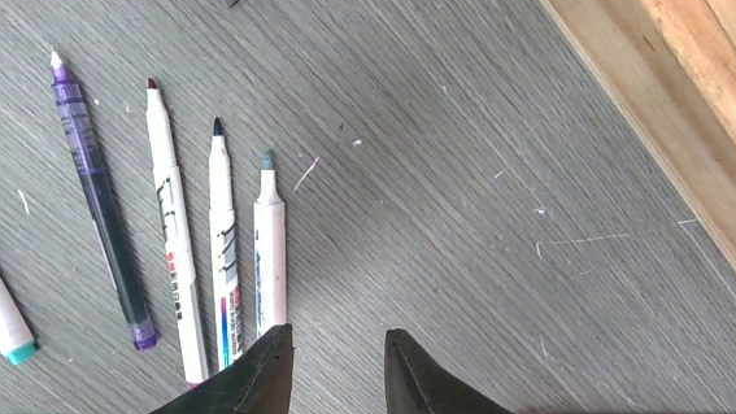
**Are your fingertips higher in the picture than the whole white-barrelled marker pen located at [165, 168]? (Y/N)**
N

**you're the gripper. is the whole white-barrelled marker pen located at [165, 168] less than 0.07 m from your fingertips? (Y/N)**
N

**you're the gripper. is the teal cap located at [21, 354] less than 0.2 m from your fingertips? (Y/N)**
Y

